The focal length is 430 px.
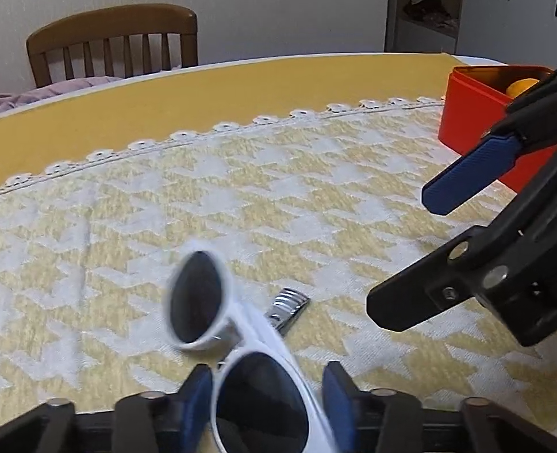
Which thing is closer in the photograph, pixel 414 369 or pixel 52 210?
pixel 414 369

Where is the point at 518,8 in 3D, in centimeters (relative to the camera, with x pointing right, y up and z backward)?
(129.1, 122.1, -186.1)

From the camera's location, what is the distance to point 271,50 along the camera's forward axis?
47.39 inches

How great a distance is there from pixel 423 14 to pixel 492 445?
322.3 cm

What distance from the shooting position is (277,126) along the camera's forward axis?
1.148 ft

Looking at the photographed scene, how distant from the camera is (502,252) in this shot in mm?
99

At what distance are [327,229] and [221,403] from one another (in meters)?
0.132

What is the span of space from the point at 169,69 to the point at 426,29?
2.282 meters

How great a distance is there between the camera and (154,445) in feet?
0.241

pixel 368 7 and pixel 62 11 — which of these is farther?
pixel 368 7

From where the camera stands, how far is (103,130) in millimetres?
354

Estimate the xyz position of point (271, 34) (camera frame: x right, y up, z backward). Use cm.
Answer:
(-1.7, 56.4, -117.7)

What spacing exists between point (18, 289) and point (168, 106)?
9.43 inches

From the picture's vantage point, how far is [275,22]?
1157 millimetres

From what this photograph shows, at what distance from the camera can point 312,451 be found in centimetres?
11.1

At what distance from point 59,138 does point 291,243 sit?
25.1cm

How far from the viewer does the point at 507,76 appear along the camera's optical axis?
35.2 centimetres

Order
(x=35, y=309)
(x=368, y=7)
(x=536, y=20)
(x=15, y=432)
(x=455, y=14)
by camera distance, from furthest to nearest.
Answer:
(x=455, y=14) > (x=536, y=20) > (x=368, y=7) > (x=35, y=309) > (x=15, y=432)

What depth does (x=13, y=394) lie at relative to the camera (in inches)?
5.97

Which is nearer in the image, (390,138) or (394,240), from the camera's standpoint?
(394,240)

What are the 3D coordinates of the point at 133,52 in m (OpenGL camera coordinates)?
(-0.352, 0.437, -0.963)

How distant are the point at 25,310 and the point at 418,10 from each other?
3.199 meters

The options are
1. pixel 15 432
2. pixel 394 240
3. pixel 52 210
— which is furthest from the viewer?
pixel 52 210
